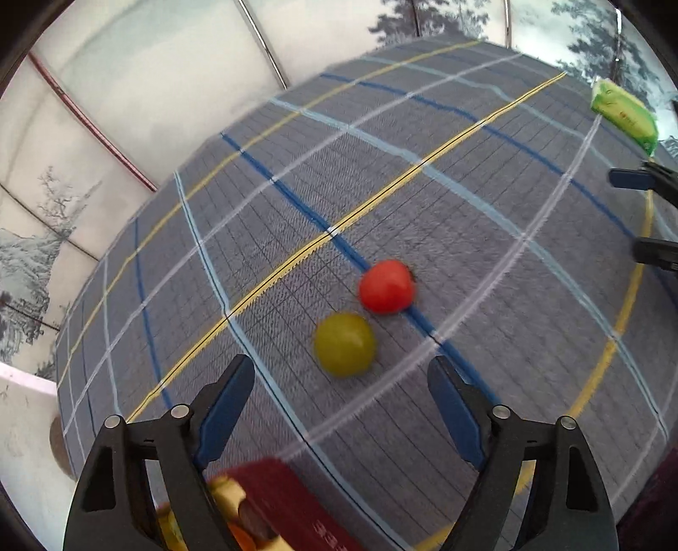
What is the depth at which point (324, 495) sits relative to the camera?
0.13 meters

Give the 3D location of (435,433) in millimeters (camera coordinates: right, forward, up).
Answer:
(55, 127, -85)

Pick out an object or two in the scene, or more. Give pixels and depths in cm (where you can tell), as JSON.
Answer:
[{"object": "red tomato-like fruit", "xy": [387, 286], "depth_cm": 14.3}, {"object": "dark red toffee box", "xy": [293, 505], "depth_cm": 10.6}, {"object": "plaid tablecloth", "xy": [424, 203], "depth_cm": 18.9}, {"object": "green packet", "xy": [626, 114]}, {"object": "yellow-green round fruit", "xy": [344, 344], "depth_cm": 13.2}]

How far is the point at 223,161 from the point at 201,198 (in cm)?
6.5

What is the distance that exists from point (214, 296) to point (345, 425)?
0.496 ft

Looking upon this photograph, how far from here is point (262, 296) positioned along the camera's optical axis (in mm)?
194

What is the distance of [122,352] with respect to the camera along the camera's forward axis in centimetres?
22.4

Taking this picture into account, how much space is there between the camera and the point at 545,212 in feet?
0.51

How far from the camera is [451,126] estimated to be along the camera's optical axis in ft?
0.72

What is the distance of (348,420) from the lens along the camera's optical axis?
143 mm

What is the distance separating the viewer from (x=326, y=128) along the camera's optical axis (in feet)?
0.87

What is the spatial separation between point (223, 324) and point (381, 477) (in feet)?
0.53

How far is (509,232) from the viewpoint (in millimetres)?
160

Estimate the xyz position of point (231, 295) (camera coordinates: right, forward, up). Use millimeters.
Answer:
(-90, 204, -7)

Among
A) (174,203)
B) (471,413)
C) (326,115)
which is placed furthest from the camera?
(174,203)

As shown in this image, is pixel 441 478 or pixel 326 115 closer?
pixel 441 478

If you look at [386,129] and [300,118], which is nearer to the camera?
[386,129]

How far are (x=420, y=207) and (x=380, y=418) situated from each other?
0.503 feet
